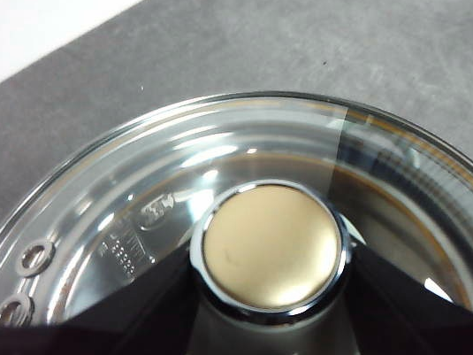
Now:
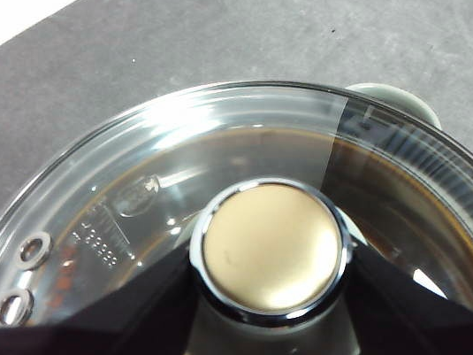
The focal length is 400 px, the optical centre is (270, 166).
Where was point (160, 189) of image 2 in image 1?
[175, 203]
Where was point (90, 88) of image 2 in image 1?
[102, 113]
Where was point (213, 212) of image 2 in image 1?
moved
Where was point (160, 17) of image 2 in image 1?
[166, 48]
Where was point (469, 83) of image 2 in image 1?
[447, 112]
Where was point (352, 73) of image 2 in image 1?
hidden
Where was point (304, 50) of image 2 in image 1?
[298, 80]
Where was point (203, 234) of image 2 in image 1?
moved
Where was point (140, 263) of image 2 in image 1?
hidden
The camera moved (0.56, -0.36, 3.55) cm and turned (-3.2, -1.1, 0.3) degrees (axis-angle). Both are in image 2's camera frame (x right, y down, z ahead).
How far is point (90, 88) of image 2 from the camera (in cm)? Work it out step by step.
In image 1: (102, 113)
Lens distortion: small
Without the rotation = (102, 113) rotated by (3.2, 1.1, -0.3) degrees = (109, 91)
Shift in x = 109 − 90 = 19 px
Pixels from centre = 109 − 270 = -161 px
Depth = (focal length × move right − pixels from centre × move ahead) ÷ shift = (400 × 0.56 − (-161) × 3.55) ÷ 19 = (224 − (-571.55)) ÷ 19 = 795.55 ÷ 19 = 41.9 cm
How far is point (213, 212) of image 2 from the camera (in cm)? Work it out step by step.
In image 1: it moved, so can't triangulate
Depth by eye ≈ 10.7 cm
